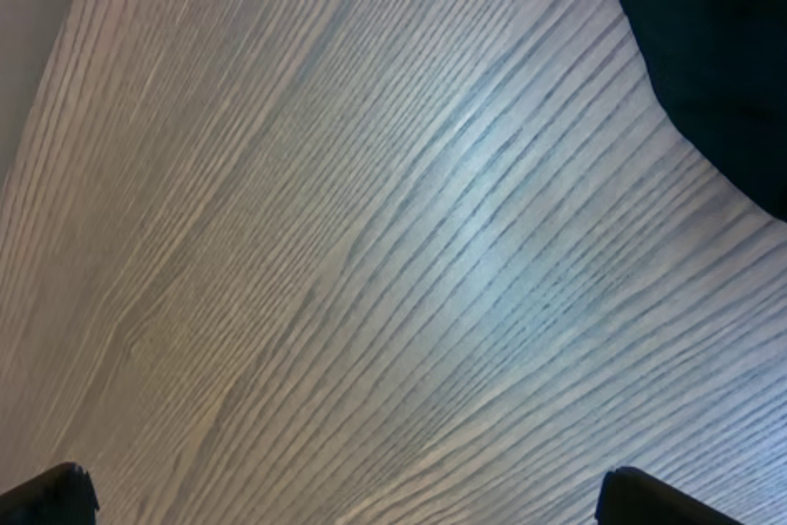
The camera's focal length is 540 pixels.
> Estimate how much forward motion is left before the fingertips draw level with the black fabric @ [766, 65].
16.5 cm
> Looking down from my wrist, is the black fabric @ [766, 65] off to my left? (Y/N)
N
